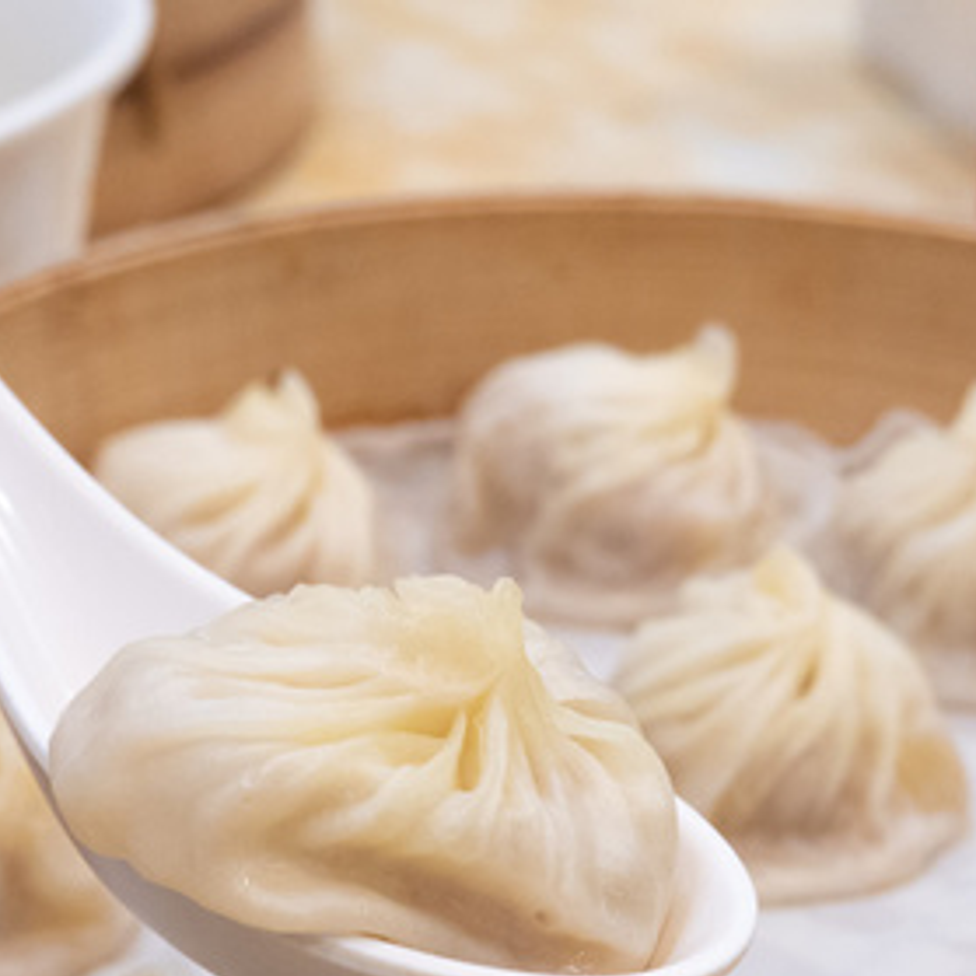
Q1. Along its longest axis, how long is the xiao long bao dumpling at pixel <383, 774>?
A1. 5.3 cm

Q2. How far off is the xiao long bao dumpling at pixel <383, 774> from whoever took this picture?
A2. 31.4 cm

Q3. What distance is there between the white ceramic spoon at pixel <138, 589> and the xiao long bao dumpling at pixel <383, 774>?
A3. 4.9 cm

